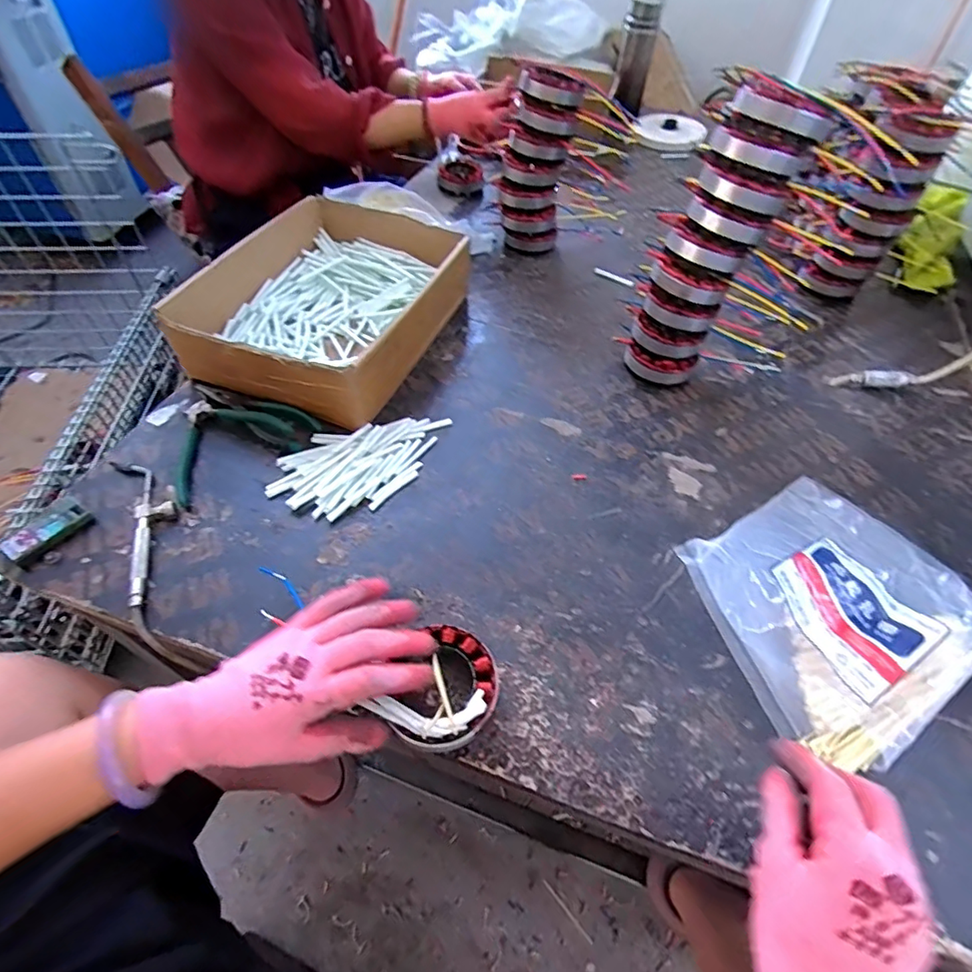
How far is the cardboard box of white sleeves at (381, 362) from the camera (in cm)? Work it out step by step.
Opposite edges: (169, 294), (411, 372)
Physical size ~ 32.0 cm
Size in the image = sqrt((411 - 169)**2 + (372 - 294)**2) = 254 px
Focal length ~ 520 px
Distance from the camera = focal length * physical size / size in the image = 520 * 32.0 / 254 = 65.5 cm
